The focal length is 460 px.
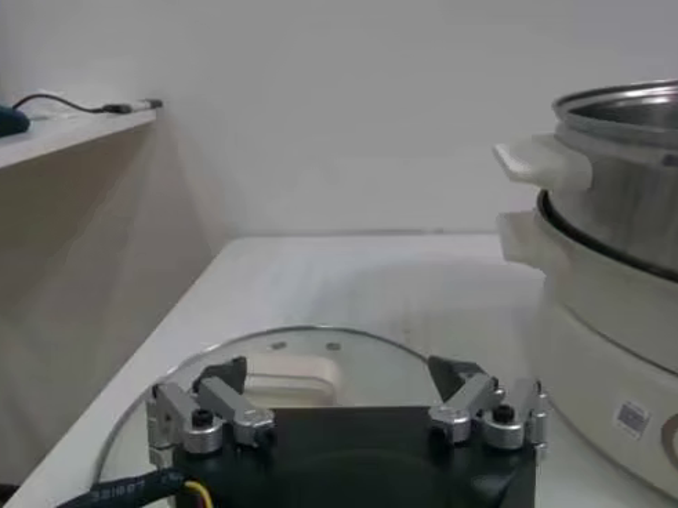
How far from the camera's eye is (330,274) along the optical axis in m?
0.596

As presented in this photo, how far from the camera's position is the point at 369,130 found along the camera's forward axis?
2.125 feet

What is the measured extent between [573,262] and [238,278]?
0.416 meters

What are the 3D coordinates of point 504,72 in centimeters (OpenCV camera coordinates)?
(21.3, -23.4, 59.7)

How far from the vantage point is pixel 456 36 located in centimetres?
58.6

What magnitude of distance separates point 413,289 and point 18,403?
37.78 inches

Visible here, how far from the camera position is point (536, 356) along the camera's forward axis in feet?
1.314

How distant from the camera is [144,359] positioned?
0.442 meters

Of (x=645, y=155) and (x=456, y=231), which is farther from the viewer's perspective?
(x=456, y=231)

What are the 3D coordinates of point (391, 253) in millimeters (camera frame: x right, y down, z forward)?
(72, -1, 643)

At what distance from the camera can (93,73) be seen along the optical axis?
2.161 ft

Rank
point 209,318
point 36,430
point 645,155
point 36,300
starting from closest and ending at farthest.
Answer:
point 645,155 → point 209,318 → point 36,300 → point 36,430

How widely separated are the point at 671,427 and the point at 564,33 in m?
0.488

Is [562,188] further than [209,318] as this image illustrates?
No

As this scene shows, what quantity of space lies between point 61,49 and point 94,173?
18.6cm

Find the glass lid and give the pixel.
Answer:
[298, 363]

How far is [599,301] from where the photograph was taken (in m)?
0.283

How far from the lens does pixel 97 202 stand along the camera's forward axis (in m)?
0.740
